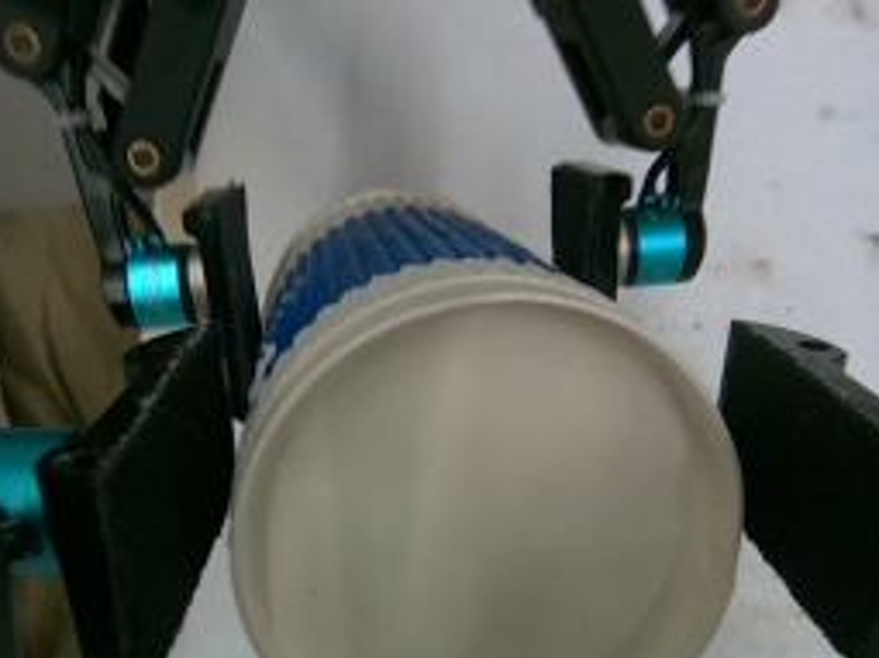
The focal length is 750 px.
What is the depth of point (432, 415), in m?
0.08
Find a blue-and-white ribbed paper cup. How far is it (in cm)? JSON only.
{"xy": [487, 501], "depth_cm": 8.4}
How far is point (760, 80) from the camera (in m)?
0.31
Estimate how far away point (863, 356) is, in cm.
27.2
